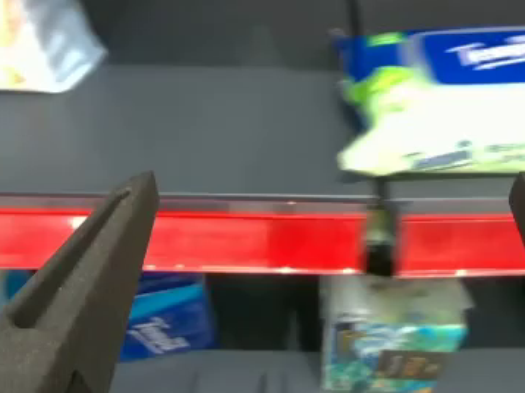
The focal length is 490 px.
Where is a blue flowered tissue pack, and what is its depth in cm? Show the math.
Location: (395, 321)
Edges: (324, 333), (464, 337)
Span in pixels = sqrt((464 - 324)^2 + (337 - 333)^2) = 140 px
Actual span: about 14.0 cm
Depth = focal length * actual span / span in pixels = 490 * 14.0 / 140 = 49.0 cm
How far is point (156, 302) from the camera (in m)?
0.560
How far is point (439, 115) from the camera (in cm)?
27.4
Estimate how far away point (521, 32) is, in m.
0.314
